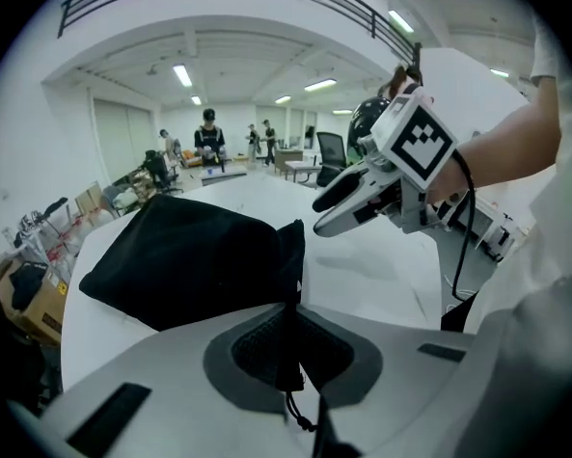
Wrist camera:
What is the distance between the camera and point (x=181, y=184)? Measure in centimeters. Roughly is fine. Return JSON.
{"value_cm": 353}
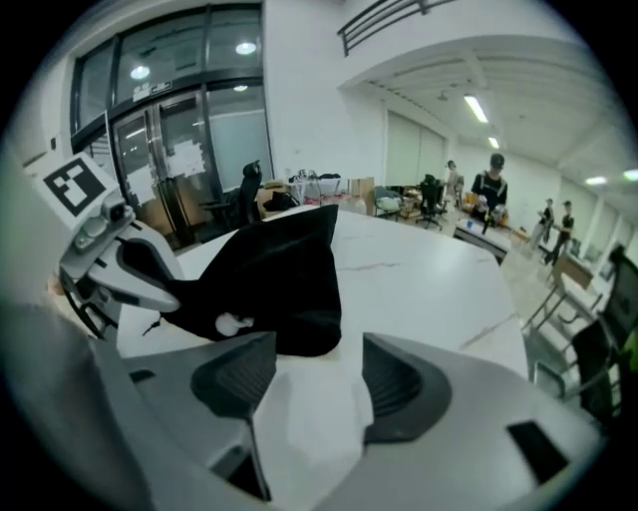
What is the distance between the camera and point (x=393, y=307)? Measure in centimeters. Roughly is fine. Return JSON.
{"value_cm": 19}
